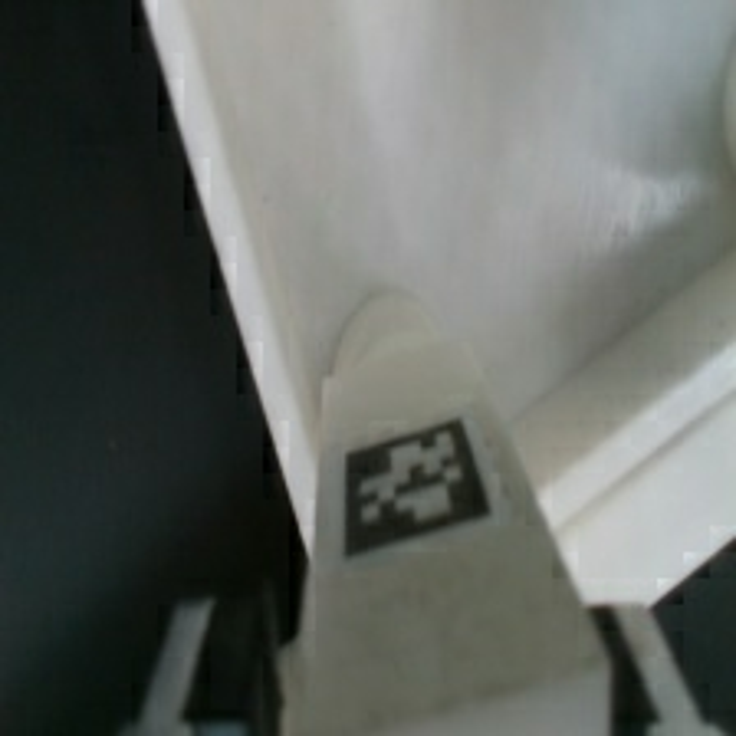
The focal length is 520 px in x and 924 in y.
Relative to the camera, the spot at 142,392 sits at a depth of 13.8 cm.
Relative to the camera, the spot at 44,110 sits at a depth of 12.5 cm.
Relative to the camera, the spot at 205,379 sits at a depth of 13.9 cm.
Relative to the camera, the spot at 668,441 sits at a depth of 12.6 cm.
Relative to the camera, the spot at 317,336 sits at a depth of 13.9 cm.
